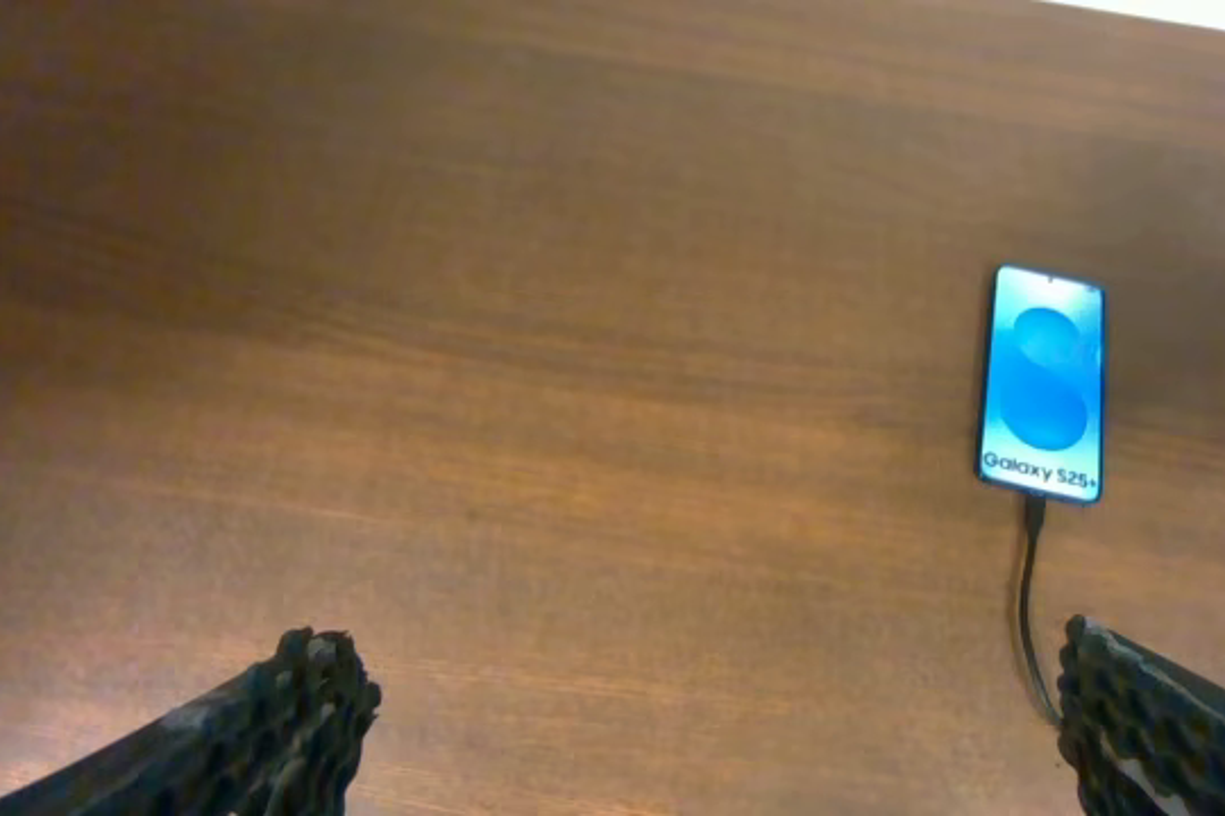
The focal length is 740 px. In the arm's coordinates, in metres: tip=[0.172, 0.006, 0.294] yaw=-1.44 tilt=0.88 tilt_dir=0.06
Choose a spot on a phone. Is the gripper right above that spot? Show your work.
Phone: at (1040, 438)
Going straight down, the gripper lands at: (666, 720)
Offset right in the picture ≈ 0.221 m
Offset up in the picture ≈ 0.160 m
Picture right, in the arm's axes = (cos(yaw), sin(yaw)) = (cos(-1.44), sin(-1.44)) = (0.130, -0.991)
Picture up, in the arm's axes = (-sin(yaw), cos(yaw)) = (0.991, 0.130)
Move = offset right * picture right + offset up * picture up = 0.221 * (0.130, -0.991) + 0.160 * (0.991, 0.130) = (0.187, -0.198) m
New position = tip + move = (0.172, 0.006) + (0.187, -0.198) = (0.359, -0.192) m
Length of the move = sqrt(0.187^2 + (-0.198)^2) = 0.272 m
Lined up (within 0.02 m)? 0.272 >= 0.02, so no
